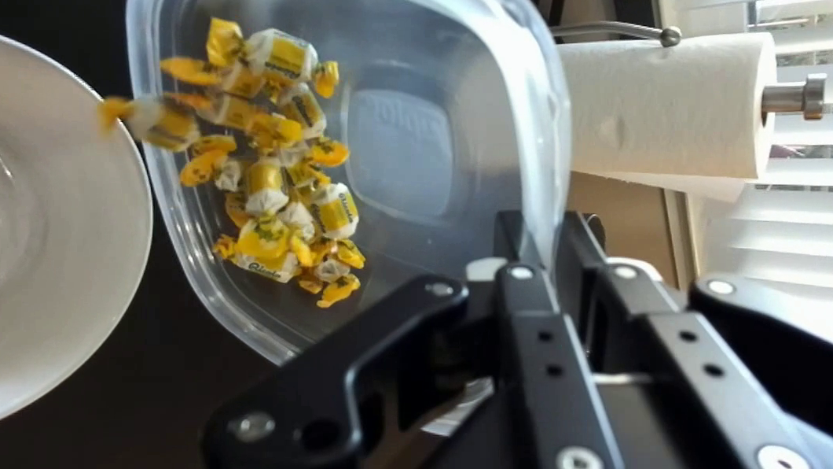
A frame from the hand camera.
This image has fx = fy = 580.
Give me a length estimate for the candy at (332, 204). Answer: 1.9 centimeters.
How wide is the candy at (332, 204) where the fingers would close on it? Answer: 1.4 centimeters.
How far away from the viewer does the candy at (332, 204) sit? Answer: 19.4 centimeters.
